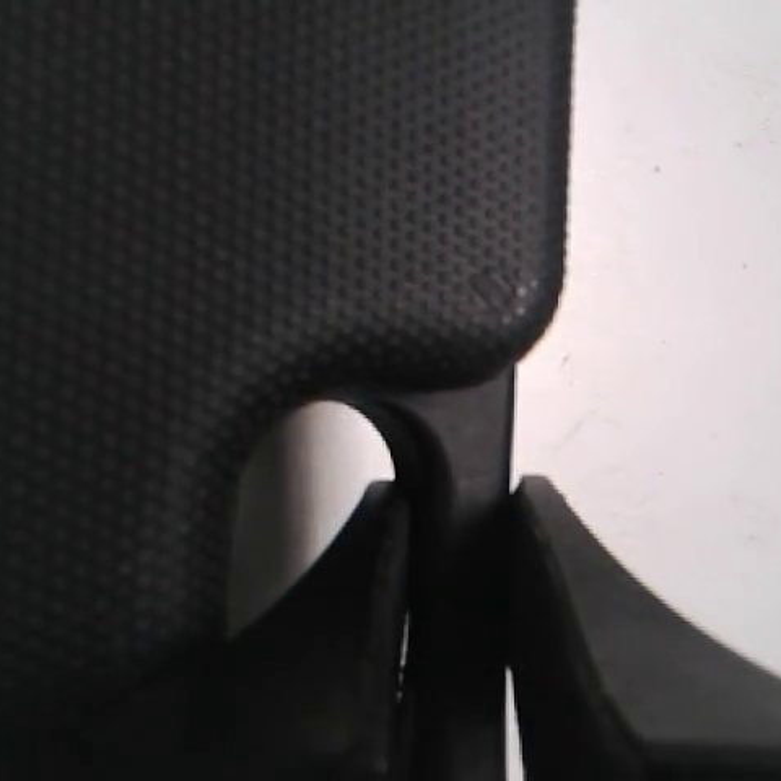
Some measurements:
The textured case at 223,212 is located 6.6 cm from the end effector's fingertips.
